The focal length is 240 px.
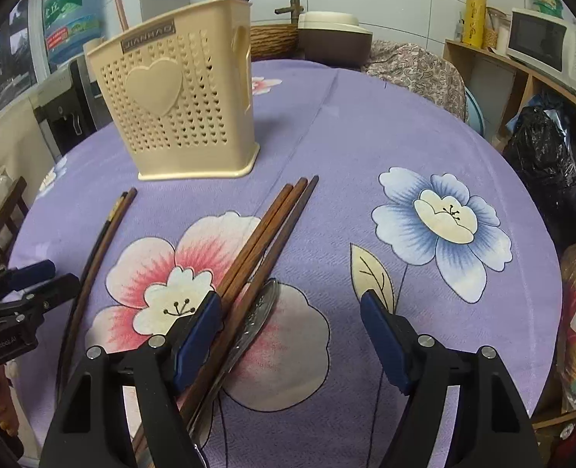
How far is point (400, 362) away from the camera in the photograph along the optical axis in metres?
0.066

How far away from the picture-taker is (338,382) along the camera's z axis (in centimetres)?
10.2

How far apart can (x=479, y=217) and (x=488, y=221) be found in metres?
0.011

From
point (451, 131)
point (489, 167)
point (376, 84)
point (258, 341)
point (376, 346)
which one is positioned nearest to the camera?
point (376, 346)

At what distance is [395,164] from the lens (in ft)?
0.714

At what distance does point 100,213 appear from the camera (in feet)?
0.627

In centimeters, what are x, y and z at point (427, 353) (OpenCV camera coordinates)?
(4.8, 4.2, 6.4)

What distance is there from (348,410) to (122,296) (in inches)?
6.28

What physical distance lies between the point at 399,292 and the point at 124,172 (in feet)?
1.015

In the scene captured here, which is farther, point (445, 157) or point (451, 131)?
point (451, 131)

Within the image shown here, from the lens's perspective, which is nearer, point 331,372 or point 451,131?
point 331,372

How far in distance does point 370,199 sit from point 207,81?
15.7cm

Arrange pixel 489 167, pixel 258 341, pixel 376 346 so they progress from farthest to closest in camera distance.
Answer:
1. pixel 489 167
2. pixel 258 341
3. pixel 376 346

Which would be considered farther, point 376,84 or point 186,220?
point 376,84

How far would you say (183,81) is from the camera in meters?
0.138

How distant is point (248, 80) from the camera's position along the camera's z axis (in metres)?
0.179

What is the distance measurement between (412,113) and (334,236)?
0.969ft

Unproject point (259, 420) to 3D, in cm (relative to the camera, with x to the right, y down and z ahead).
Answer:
(-1.5, 9.2, 9.1)

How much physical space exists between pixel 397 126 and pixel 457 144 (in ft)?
0.302

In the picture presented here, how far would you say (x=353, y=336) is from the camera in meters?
0.118

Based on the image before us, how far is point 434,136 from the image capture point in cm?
26.1

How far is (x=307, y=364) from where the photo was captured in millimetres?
110

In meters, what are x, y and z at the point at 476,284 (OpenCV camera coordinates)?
(0.135, 0.036, 0.129)
